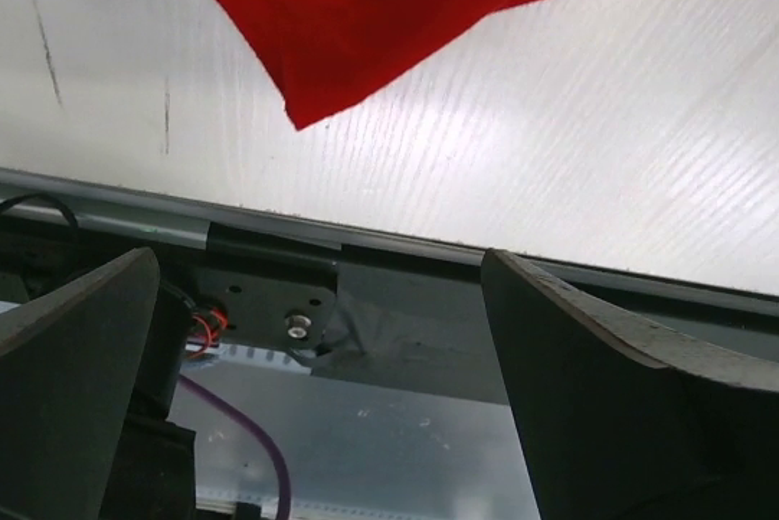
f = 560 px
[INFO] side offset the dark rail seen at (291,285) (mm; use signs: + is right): -11
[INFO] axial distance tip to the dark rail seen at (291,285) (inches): 2.6
